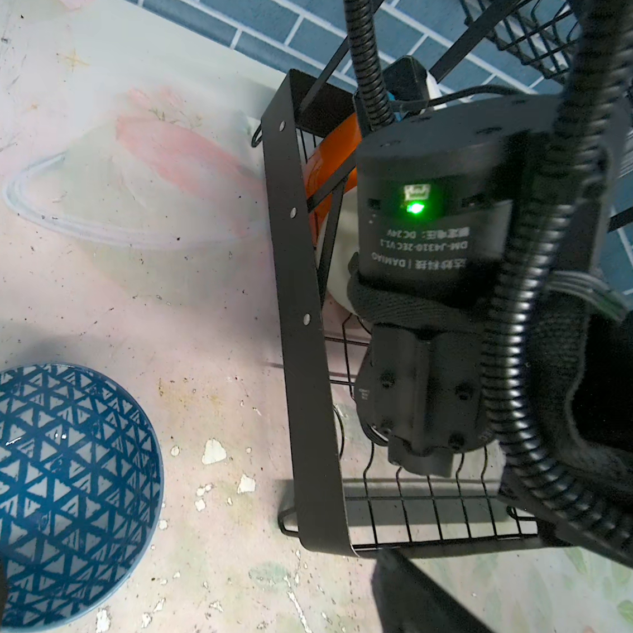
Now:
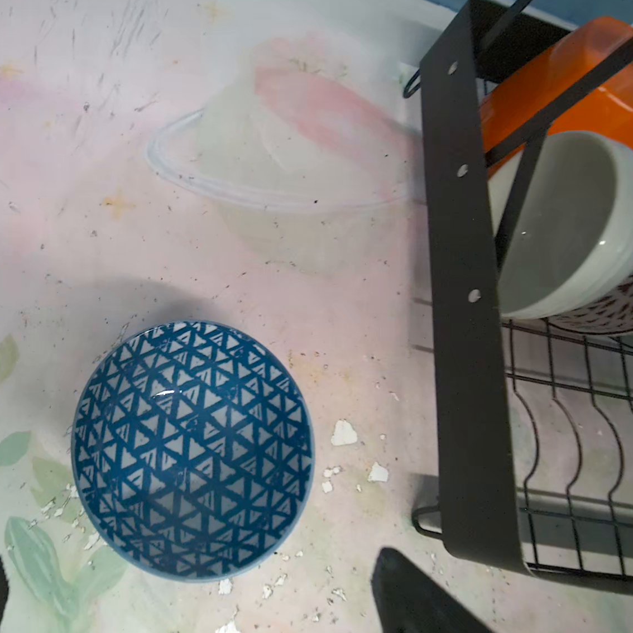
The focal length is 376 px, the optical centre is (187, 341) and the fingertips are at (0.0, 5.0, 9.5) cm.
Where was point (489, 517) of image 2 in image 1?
[327, 513]
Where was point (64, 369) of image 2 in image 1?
out of view
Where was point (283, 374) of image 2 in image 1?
[134, 406]
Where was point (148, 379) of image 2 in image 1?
[4, 425]
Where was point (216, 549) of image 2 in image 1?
[72, 590]
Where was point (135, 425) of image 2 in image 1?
out of view
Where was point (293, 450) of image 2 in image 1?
[146, 478]
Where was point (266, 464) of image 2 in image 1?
[127, 495]
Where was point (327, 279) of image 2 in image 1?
[192, 309]
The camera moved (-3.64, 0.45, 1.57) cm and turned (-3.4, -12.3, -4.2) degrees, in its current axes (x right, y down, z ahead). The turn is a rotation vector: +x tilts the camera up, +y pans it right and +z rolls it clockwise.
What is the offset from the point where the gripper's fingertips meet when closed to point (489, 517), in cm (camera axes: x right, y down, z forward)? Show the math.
Match in image 1: (327, 513)
Lens distortion: small
Corrected for the turn = (327, 513) rotated by (3.4, 12.3, 4.2) degrees = (409, 517)
Disparity in x = 409 - 489 = -80 px
Pixels from centre = 409 - 187 = 222 px
Depth = (focal length * move right - pixels from centre * move ahead) / disparity = (376 * (-3.64) - 222 * 1.57) / (-80) = (-1368.64 - 348.54) / (-80) = -1717.18 / (-80) = 21.5 cm
Right of the camera ≈ 17.3 cm
Down from the camera ≈ 9.4 cm
From the fingertips = (right, down, depth) - fingertips = (17.3, 9.4, 21.5) - (0.0, 5.0, 9.5) = (17.3, 4.4, 12.0) cm
Between the fingers? no
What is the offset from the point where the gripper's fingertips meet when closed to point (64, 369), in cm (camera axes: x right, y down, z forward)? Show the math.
Match in image 1: out of view, so can't triangulate
Estimated depth ≈ 24.9 cm
Right of the camera ≈ -8.2 cm
Down from the camera ≈ 1.7 cm
From the fingertips = (right, down, depth) - fingertips = (-8.2, 1.7, 24.9) - (0.0, 5.0, 9.5) = (-8.2, -3.3, 15.4) cm
Between the fingers? no
